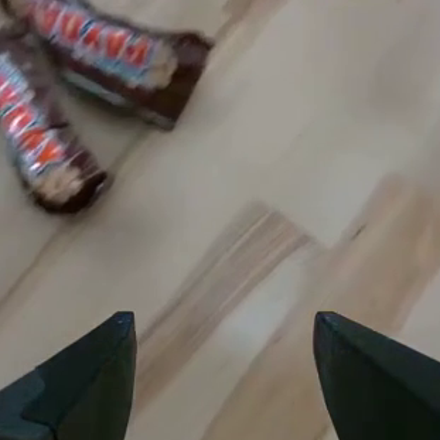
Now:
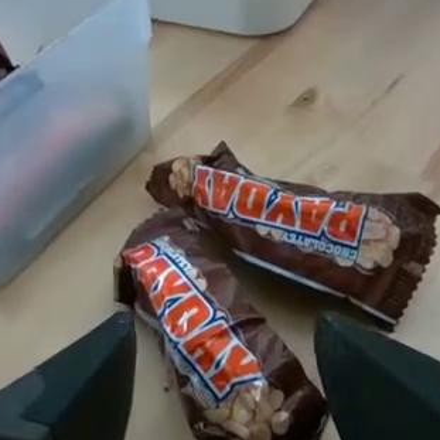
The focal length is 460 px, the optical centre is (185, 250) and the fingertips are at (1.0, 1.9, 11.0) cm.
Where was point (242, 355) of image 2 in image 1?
[54, 146]
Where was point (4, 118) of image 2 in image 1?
out of view
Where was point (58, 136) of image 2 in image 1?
out of view
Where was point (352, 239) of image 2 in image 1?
[141, 66]
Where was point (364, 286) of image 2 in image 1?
[149, 99]
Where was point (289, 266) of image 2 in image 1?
[98, 82]
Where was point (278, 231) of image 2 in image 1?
[89, 54]
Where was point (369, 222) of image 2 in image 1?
[155, 53]
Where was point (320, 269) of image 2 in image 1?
[119, 86]
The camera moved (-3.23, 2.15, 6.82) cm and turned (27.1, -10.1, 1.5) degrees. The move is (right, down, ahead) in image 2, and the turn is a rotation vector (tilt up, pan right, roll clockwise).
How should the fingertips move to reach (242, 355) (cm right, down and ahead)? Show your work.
Same point in image 1: (54, 146)
Lens distortion: small
With the camera's turn undone = (54, 146) rotated by (-27.1, 10.1, -1.5) degrees = (139, 370)
Parallax in x = 139 - 242 = -103 px
Pixels from centre = 139 - 185 = -46 px
Depth = (focal length · move right - pixels from centre · move ahead) / parallax = (460 · (-3.23) - (-46) · 6.82) / (-103) = (-1485.8 - (-313.72)) / (-103) = -1172.08 / (-103) = 11.4 cm
Right of the camera = (x - centre x) · depth / focal length = (242 - 185) · 11.4 / 460 = 1.4 cm
Down from the camera = (y - centre y) · depth / focal length = (355 - 250) · 11.4 / 460 = 2.6 cm
Offset = (right, down, depth) - fingertips = (1.4, 2.6, 11.4) - (1.0, 1.9, 11.0) = (0.4, 0.7, 0.4) cm
Between the fingers? yes
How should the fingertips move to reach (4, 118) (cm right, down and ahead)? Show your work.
Same point in image 1: out of view, so can't triangulate
Depth by eye ≈ 13.3 cm
Right of the camera = (x - centre x) · depth / focal length = (4 - 185) · 13.3 / 460 = -5.2 cm
Down from the camera = (y - centre y) · depth / focal length = (118 - 250) · 13.3 / 460 = -3.8 cm
Offset = (right, down, depth) - fingertips = (-5.2, -3.8, 13.3) - (1.0, 1.9, 11.0) = (-6.2, -5.7, 2.3) cm
Between the fingers? no
